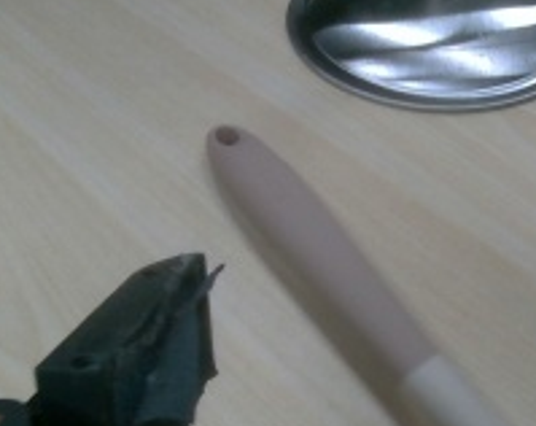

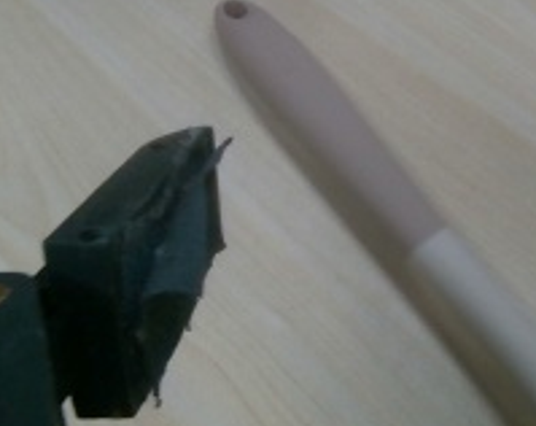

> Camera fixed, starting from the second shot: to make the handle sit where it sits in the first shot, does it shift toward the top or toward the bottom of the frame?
toward the bottom
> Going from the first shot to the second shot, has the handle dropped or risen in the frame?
risen
